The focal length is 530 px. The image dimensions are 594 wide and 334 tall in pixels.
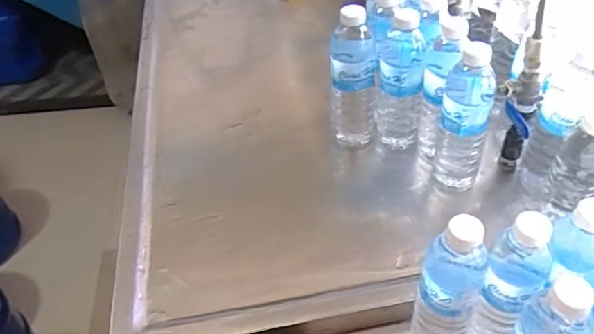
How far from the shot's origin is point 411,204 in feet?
2.317

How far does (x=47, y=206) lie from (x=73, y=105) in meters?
0.506

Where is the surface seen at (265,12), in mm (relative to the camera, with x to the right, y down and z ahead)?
(-63, -316, 1110)

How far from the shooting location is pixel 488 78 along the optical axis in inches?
23.75

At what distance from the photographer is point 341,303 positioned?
59.9 cm

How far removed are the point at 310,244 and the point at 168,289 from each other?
0.176 meters

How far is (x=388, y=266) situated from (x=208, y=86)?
0.473m

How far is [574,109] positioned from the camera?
0.635 m

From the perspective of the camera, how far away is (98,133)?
210.1 cm

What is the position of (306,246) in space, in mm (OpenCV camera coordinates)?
(13, 100, 669)

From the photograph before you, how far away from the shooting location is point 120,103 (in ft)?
7.022

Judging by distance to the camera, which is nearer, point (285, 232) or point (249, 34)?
point (285, 232)

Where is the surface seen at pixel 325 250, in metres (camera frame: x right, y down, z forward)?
(0.036, 0.104, 0.657)

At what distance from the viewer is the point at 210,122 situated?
85.5 cm

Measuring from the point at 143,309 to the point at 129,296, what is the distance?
0.025m

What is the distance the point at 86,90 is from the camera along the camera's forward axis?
90.89 inches

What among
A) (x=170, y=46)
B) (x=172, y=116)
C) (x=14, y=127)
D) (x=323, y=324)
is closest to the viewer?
(x=323, y=324)

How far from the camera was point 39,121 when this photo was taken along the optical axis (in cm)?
214.5

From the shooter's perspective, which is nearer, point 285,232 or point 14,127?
point 285,232

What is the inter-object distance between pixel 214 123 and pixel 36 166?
138.0 cm

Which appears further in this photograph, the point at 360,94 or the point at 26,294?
the point at 26,294

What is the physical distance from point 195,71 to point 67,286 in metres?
1.030

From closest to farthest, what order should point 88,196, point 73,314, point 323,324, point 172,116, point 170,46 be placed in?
point 323,324 → point 172,116 → point 170,46 → point 73,314 → point 88,196
